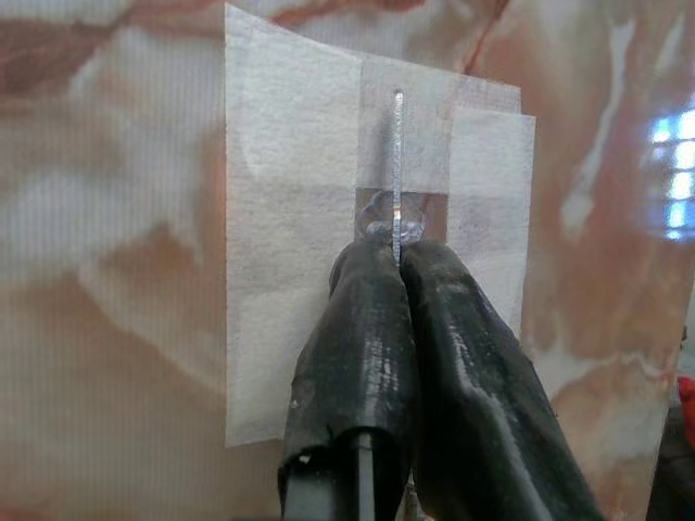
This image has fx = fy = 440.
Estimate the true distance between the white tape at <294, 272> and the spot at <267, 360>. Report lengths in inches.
0.9 inches
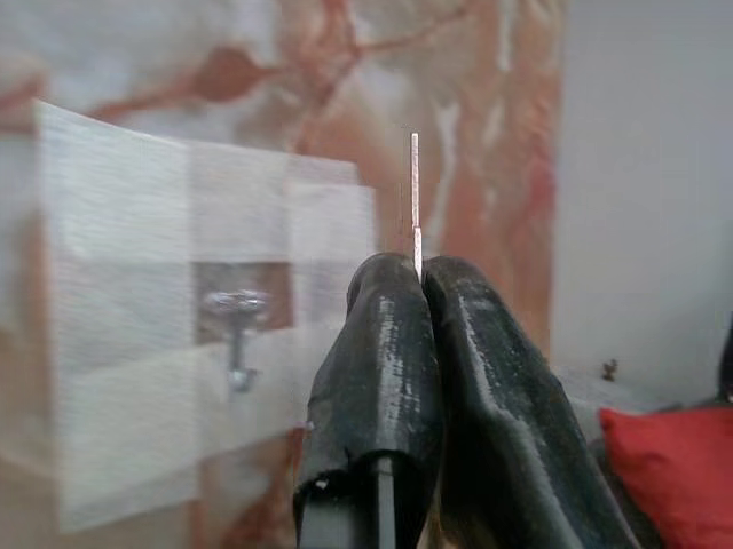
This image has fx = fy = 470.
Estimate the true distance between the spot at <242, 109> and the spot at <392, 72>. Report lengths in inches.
2.5 inches
